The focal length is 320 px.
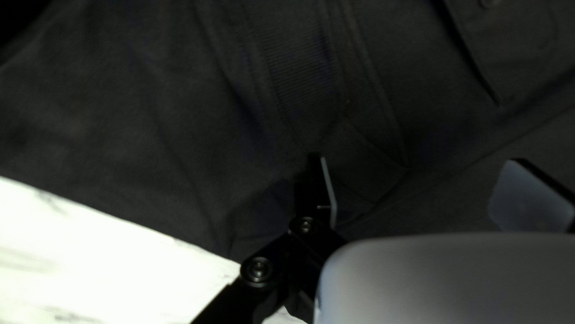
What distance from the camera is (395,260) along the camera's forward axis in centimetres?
7.4

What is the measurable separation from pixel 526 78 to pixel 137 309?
0.337 metres

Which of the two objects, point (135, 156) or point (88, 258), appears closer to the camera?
point (135, 156)

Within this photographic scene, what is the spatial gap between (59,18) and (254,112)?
0.279ft

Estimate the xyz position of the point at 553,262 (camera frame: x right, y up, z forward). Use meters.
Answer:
(0.063, -0.022, 0.072)

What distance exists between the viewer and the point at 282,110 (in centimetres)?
14.9

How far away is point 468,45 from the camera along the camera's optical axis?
135mm

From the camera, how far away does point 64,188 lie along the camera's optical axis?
0.174 m

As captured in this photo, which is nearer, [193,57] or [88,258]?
[193,57]

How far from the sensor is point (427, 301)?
0.064 meters

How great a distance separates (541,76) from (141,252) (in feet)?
0.868

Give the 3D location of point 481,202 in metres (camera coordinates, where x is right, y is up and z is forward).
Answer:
(0.134, -0.025, 0.208)

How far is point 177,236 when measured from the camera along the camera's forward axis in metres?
0.201

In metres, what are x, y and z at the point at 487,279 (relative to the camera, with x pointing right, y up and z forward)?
(0.045, -0.025, 0.068)

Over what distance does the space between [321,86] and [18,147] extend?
151 millimetres

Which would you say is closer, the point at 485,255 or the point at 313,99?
the point at 485,255

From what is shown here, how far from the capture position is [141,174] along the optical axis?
172 mm

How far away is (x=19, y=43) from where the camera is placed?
4.93 inches

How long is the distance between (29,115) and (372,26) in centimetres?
15.8

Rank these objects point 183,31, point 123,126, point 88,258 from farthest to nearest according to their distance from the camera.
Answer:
point 88,258
point 123,126
point 183,31

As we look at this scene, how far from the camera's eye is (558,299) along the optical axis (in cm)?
6.4

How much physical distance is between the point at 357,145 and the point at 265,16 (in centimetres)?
8.0

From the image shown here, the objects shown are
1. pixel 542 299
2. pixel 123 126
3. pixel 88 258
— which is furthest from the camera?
pixel 88 258
